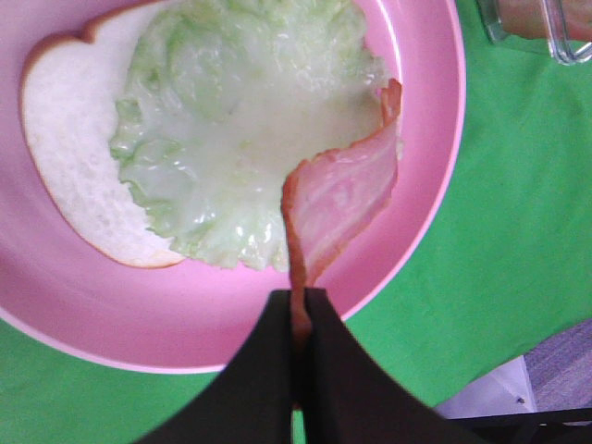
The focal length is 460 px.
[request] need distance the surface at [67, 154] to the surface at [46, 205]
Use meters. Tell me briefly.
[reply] Looks like 0.031 m.
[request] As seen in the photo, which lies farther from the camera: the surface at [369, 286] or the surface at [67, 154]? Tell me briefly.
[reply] Farther: the surface at [369, 286]
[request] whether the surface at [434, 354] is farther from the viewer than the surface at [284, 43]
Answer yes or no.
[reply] Yes
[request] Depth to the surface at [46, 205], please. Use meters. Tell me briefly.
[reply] I'd say 0.180 m.
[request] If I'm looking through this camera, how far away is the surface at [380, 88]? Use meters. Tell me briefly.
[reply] Approximately 0.191 m.
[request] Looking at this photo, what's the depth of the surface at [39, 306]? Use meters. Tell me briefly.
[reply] It's 0.174 m away.
